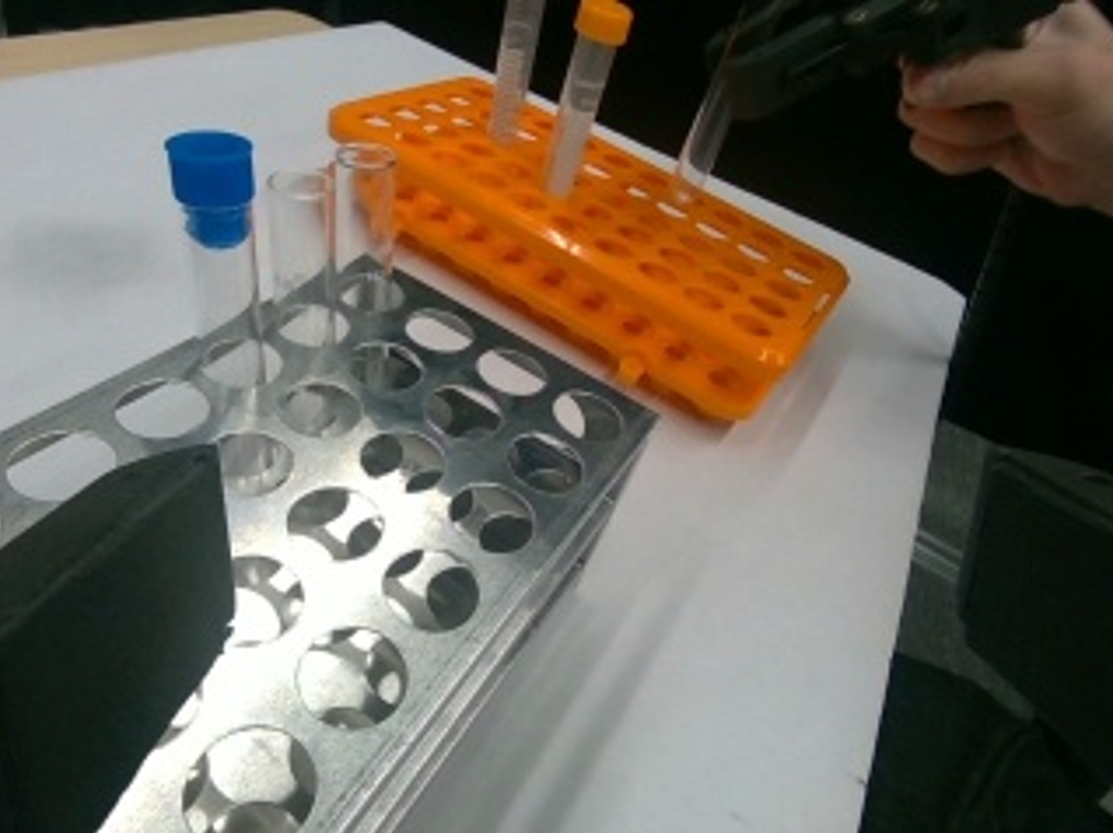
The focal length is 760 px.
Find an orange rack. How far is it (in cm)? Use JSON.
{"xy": [652, 271], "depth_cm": 32.7}
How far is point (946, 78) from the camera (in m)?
0.300
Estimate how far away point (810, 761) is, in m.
0.224
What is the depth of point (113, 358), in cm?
27.1
